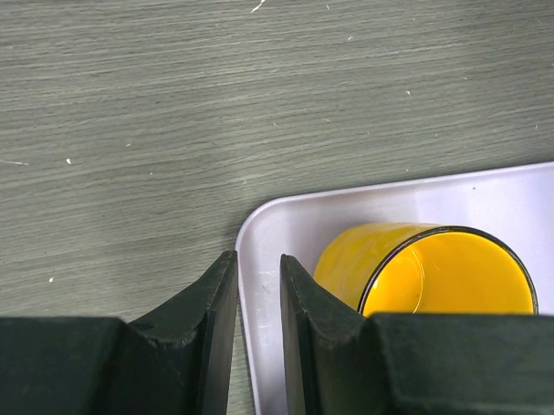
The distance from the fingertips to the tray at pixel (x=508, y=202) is 0.210 meters.
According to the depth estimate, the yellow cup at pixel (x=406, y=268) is 0.233 meters from the camera.
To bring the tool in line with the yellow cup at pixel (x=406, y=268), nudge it right.
